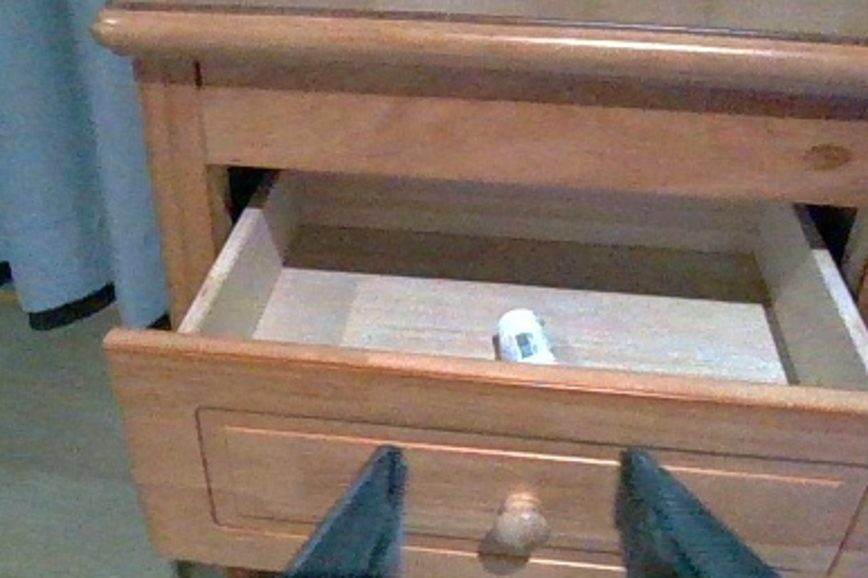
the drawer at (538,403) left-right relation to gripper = right
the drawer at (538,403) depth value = 374 millimeters
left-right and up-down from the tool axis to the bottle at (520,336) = 48 millimeters to the right, 213 millimeters down
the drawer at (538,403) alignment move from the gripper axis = 39 millimeters to the right, 157 millimeters down
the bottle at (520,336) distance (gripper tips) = 423 millimeters
